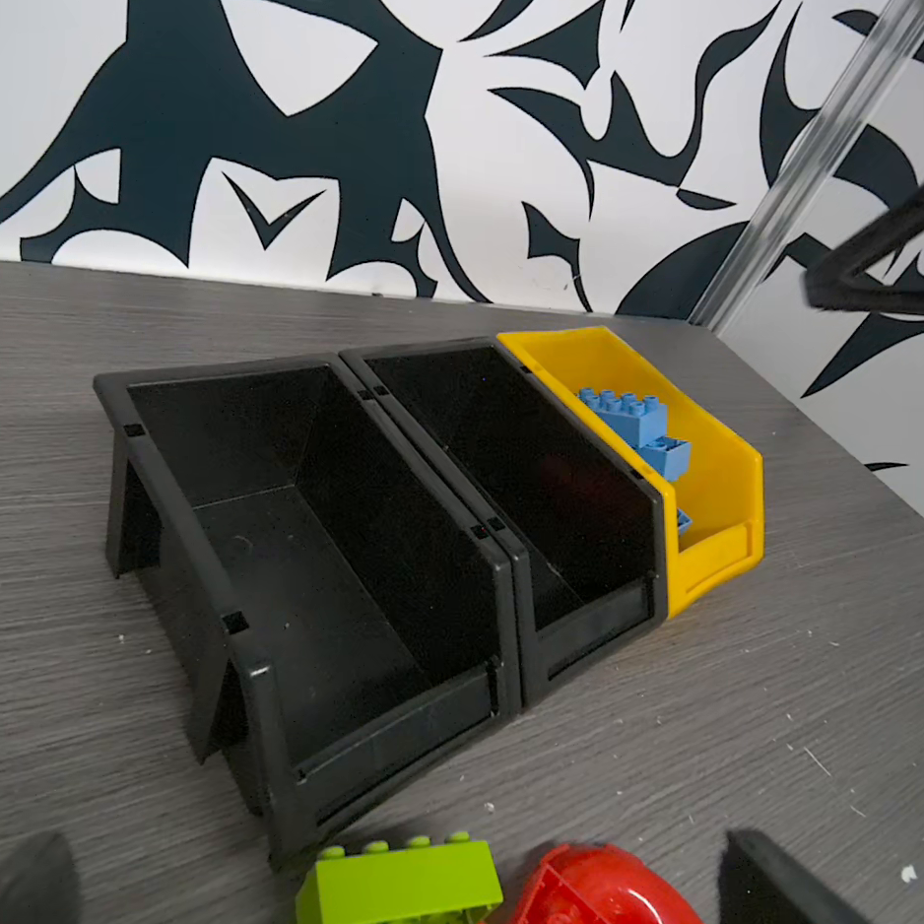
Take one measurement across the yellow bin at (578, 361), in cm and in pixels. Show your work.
True size ≈ 18.8 cm
Edge pixels: (586, 327), (738, 574)
Apparent size = √((738 − 586)² + (574 − 327)²) = 290 px
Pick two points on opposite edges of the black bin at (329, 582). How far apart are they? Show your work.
True size ≈ 18.5 cm
Edge pixels: (159, 370), (426, 766)
Apparent size = √((426 − 159)² + (766 − 370)²) = 478 px
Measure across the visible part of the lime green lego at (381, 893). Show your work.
True size ≈ 6.9 cm
Edge pixels: (296, 904), (499, 880)
Apparent size = √((499 − 296)² + (904 − 880)²) = 204 px
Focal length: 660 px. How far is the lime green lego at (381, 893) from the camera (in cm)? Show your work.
Distance from the camera = focal length × true size ÷ apparent size = 660 × 6.9 ÷ 204 = 22.3 cm
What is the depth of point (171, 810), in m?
0.240
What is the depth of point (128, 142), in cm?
46.8
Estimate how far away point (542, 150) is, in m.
0.617
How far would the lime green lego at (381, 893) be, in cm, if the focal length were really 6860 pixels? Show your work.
Distance from the camera = focal length × true size ÷ apparent size = 6860 × 6.9 ÷ 204 = 232.0 cm
